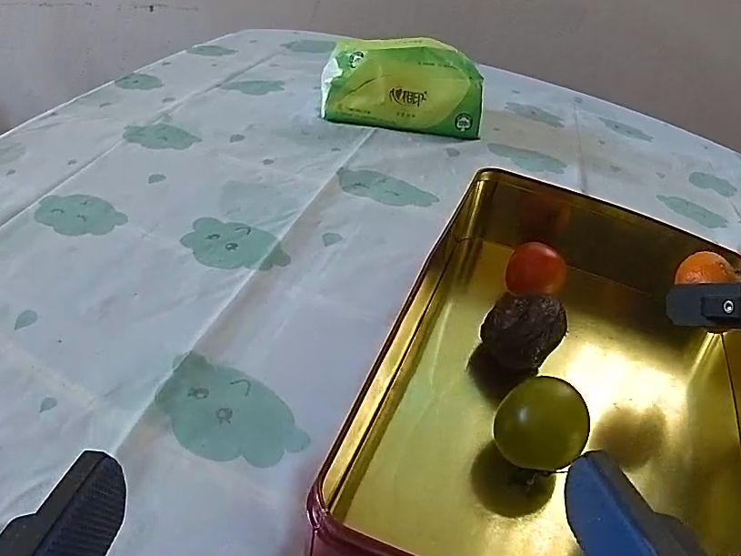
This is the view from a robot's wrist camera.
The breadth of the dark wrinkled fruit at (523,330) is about 1.5 inches.
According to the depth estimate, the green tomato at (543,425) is 7.5 inches from the camera.
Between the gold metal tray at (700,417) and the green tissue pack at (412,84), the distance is 13.1 inches.
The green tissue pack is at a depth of 17.2 inches.
